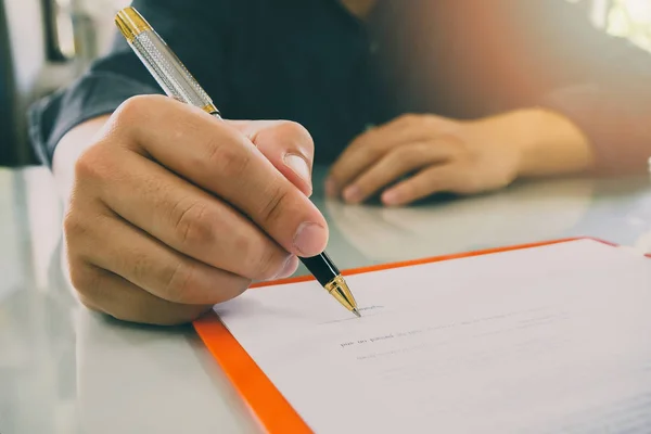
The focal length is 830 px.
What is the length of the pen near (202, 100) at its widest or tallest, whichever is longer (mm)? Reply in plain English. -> The length of the pen near (202, 100) is about 130 mm.
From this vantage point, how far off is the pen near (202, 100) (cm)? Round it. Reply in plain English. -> The camera sees the pen near (202, 100) at a depth of 28 cm.
